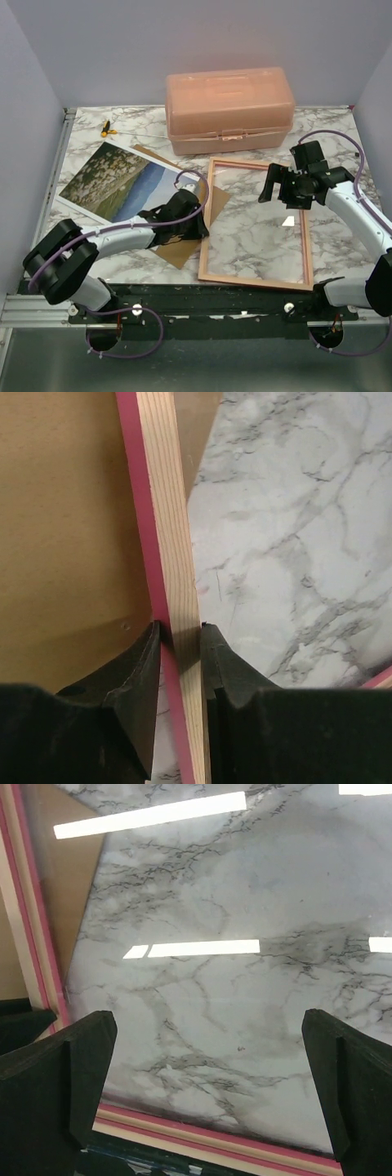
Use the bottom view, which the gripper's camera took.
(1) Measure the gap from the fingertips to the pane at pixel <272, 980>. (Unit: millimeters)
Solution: 118
